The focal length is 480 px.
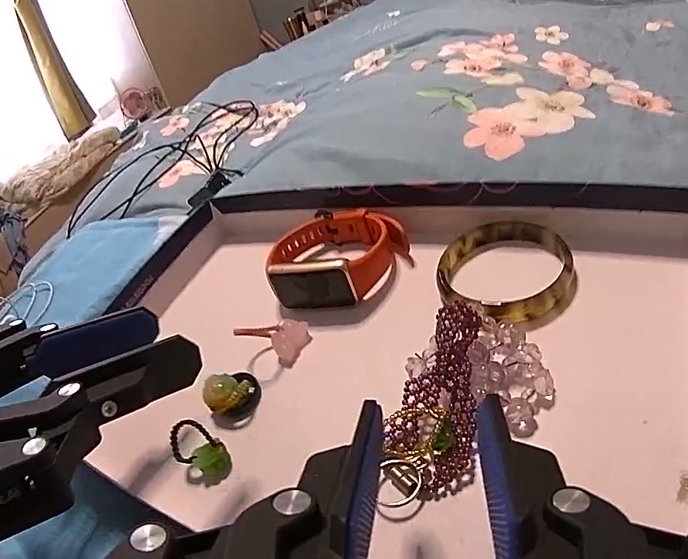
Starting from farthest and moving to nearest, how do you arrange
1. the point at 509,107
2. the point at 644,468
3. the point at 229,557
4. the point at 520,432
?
the point at 509,107 → the point at 520,432 → the point at 644,468 → the point at 229,557

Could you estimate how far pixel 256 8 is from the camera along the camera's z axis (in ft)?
8.47

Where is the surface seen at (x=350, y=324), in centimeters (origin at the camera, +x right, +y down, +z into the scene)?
(0.3, 2.0, 21.8)

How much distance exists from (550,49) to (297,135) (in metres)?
0.41

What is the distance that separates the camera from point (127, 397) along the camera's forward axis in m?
0.14

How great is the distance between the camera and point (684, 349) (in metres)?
0.14

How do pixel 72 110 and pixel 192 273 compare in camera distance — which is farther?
pixel 72 110

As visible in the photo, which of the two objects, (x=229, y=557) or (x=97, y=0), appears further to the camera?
(x=97, y=0)

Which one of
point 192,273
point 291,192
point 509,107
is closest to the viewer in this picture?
point 291,192

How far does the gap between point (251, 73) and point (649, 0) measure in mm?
1099

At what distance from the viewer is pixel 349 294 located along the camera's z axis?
0.22 meters

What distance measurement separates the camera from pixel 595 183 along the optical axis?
190mm

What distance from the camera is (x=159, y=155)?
0.91 metres

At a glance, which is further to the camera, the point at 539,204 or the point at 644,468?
the point at 539,204

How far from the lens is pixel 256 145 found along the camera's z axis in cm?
79.2

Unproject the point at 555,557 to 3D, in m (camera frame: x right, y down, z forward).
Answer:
(0.032, 0.045, 0.061)

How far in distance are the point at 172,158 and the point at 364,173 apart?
0.55m

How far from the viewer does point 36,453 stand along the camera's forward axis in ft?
0.31

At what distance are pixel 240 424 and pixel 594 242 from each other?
17.9cm

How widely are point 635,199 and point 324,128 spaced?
1.390 ft

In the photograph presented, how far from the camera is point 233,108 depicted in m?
1.02

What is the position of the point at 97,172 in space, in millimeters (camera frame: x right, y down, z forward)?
(-1202, -507, 2023)

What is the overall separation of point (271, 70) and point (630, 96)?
928mm
